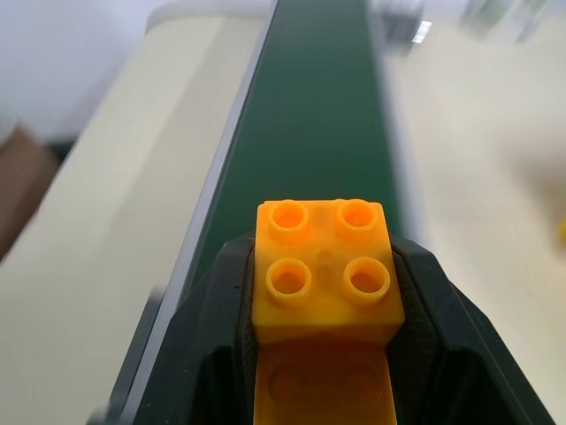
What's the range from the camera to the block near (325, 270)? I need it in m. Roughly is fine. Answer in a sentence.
In camera coordinates, the block near (325, 270) has a depth of 0.08m.
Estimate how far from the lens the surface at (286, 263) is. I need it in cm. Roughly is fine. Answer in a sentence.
Measured from the camera, the surface at (286, 263) is 7cm away.
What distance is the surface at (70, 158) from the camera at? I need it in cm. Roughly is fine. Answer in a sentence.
The distance between the lens and the surface at (70, 158) is 29cm.
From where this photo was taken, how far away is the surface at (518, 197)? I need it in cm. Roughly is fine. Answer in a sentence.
The depth of the surface at (518, 197) is 26cm.
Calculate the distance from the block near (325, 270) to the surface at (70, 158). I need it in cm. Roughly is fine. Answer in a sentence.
In the real scene, the block near (325, 270) and the surface at (70, 158) are separated by 29cm, point to point.
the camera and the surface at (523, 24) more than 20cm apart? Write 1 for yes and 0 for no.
1
